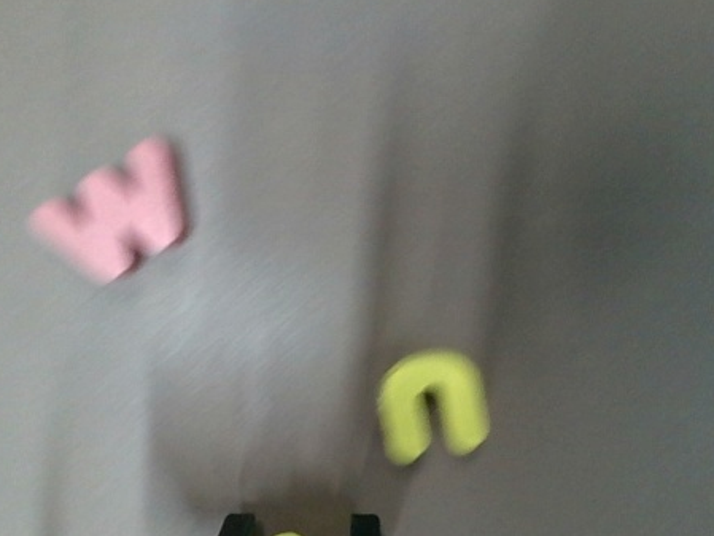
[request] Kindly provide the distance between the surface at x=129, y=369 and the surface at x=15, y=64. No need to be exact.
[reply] Approximately 8cm.
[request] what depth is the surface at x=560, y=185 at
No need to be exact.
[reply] Approximately 15cm.
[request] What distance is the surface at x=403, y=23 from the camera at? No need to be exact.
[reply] Approximately 15cm.
